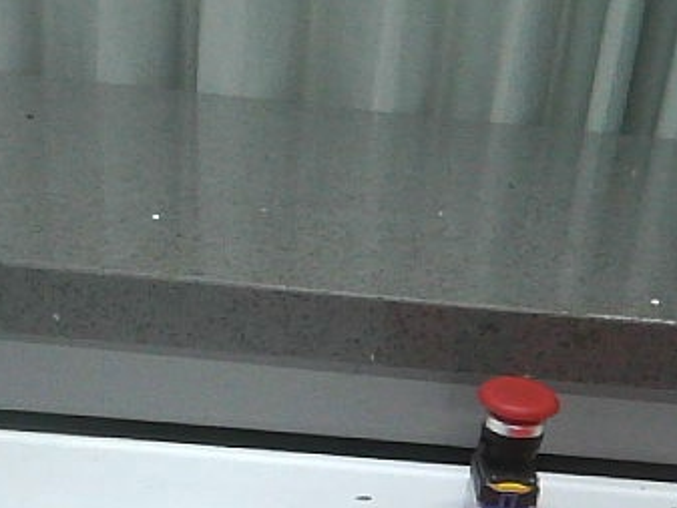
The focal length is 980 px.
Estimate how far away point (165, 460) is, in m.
0.537
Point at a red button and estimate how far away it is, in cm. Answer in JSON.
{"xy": [515, 398], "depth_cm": 46.9}
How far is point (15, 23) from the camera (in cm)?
109.6
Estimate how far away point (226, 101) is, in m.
1.115
